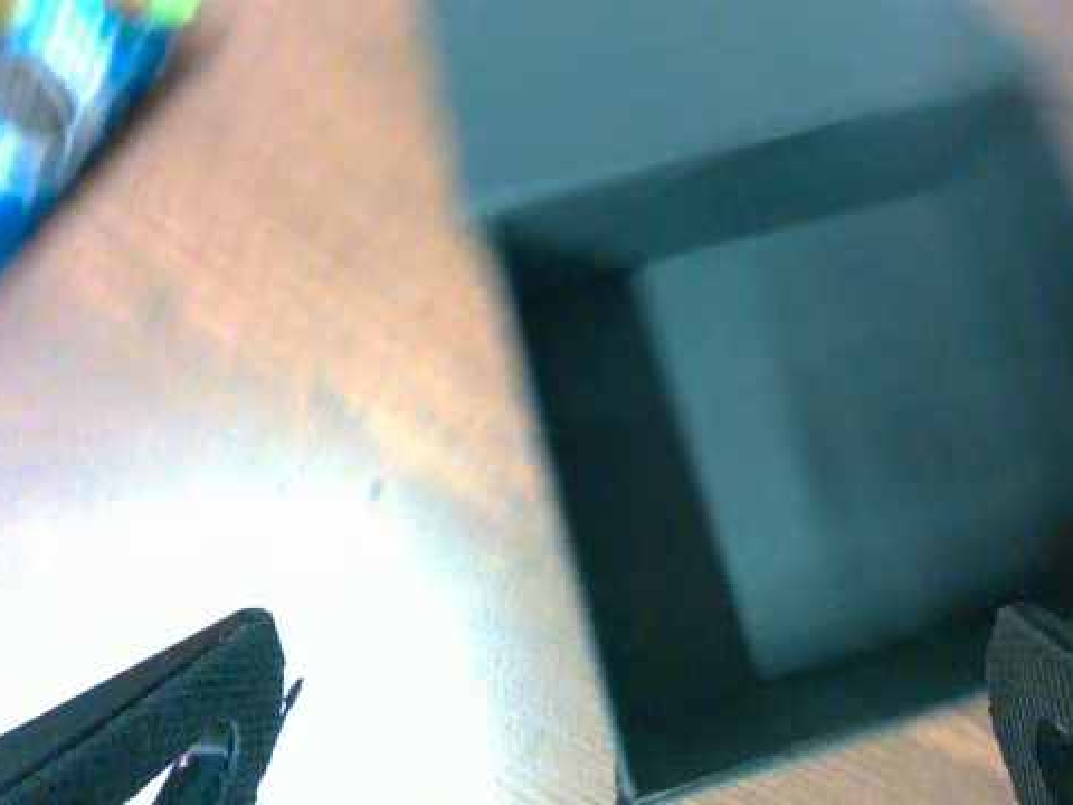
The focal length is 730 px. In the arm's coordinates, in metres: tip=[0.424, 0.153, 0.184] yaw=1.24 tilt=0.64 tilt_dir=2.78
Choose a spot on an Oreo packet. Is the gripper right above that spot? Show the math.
Oreo packet: pixel (36, 68)
Going straight down, the gripper lands at: (617, 591)
Error right in the image: about -0.240 m
Error up in the image: about 0.209 m
Image right, in the arm's axes = (cos(yaw), sin(yaw)) = (cos(1.24), sin(1.24)) = (0.325, 0.946)
Image up, in the arm's axes = (-sin(yaw), cos(yaw)) = (-0.946, 0.325)
Move = error right * image right + error up * image up = -0.240 * (0.325, 0.946) + 0.209 * (-0.946, 0.325) = (-0.276, -0.159) m
Goal = tip + move = (0.424, 0.153) + (-0.276, -0.159) = (0.148, -0.006) m
Distance to move = sqrt((-0.276)^2 + (-0.159)^2) = 0.319 m
Lined up (within 0.02 m)? 0.319 >= 0.02, so no
